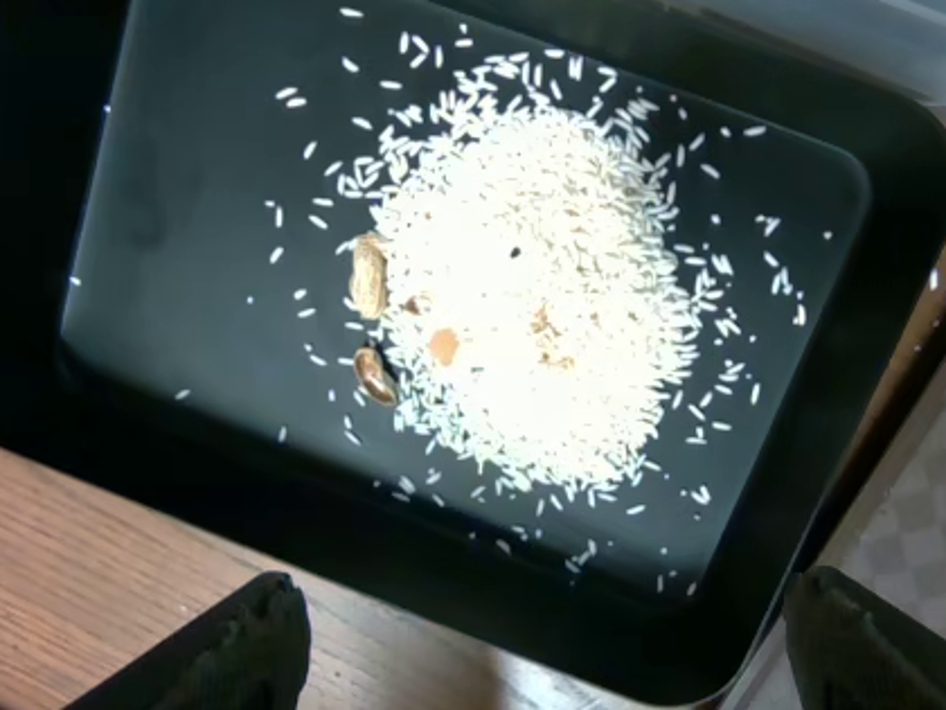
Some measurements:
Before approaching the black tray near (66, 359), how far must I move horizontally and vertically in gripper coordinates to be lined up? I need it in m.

Shift 0.174 meters left and 0.049 meters down.

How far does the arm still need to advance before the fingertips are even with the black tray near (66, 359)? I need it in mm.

168 millimeters ahead.

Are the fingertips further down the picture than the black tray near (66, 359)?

Yes.

